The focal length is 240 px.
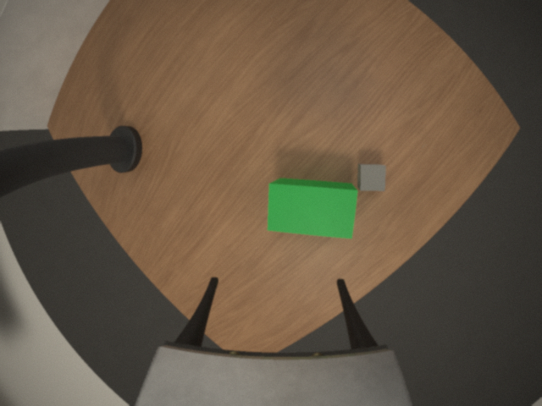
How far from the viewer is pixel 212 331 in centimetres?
43.9

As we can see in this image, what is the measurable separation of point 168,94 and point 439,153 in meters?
0.440

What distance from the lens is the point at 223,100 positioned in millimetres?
340

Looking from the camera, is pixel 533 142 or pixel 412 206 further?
pixel 533 142

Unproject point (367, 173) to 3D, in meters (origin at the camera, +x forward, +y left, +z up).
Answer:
(0.285, -0.121, 0.037)

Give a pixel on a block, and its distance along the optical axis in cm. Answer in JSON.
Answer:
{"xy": [312, 207], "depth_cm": 27.4}

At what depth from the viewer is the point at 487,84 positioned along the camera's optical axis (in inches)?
9.29

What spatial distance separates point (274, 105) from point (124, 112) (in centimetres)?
30.1

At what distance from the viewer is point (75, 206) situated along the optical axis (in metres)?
1.633

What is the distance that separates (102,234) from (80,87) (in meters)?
1.566

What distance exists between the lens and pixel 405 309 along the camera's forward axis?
1161 millimetres

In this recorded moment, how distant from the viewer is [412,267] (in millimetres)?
1109

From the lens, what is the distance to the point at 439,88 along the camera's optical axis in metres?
0.262

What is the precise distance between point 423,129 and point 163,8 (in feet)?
1.663

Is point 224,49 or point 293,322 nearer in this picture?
point 224,49

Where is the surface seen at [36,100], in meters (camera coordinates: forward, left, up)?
(0.379, 0.620, 0.272)

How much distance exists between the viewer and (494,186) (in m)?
0.910

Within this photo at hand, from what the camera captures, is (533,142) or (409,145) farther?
(533,142)
